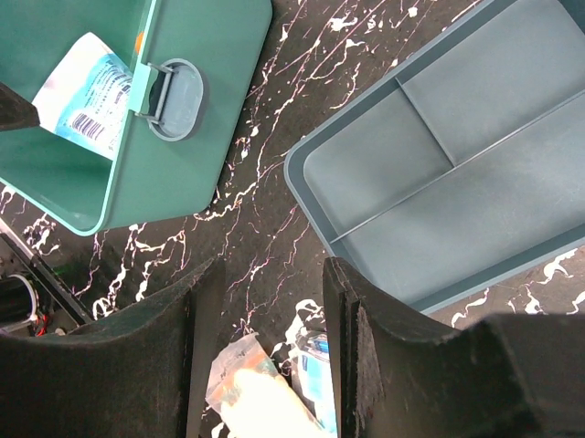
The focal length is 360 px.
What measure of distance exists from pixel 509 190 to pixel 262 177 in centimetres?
19.2

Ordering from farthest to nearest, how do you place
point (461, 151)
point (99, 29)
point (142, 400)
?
point (99, 29) > point (461, 151) > point (142, 400)

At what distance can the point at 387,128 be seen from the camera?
0.27 meters

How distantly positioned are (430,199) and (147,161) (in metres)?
0.20

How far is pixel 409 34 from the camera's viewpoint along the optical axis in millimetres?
260

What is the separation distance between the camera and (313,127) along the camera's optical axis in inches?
11.70

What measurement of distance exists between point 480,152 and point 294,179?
13.5 centimetres

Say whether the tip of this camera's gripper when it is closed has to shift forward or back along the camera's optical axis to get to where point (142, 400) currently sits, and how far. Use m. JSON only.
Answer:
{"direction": "back", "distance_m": 0.087}

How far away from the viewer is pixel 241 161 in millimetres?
328

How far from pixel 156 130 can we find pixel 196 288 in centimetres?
15.4

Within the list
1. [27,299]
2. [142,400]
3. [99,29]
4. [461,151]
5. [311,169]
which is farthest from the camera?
[27,299]

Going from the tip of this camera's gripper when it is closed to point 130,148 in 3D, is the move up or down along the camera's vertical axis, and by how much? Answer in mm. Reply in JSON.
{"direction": "up", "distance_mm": 63}

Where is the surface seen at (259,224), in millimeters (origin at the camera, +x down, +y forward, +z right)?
(1, 329, -31)

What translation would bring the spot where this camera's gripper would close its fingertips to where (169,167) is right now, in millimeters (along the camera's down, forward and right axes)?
(-57, 116, -83)

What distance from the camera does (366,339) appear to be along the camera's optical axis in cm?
7.5

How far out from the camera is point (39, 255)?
46.9cm

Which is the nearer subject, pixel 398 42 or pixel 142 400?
pixel 142 400

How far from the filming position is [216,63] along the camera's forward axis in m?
0.26

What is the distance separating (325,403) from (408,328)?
0.894 ft

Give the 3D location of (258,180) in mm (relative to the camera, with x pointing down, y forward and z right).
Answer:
(-38, 324, -31)

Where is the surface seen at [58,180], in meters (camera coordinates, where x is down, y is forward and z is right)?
(-0.036, 0.305, -0.201)

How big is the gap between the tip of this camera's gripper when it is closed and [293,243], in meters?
0.17

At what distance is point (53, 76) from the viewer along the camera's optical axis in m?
0.30

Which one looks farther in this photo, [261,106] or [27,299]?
[27,299]

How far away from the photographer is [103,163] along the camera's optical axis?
37.5 cm

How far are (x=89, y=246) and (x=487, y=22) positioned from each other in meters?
0.45

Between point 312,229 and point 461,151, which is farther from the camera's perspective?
point 312,229
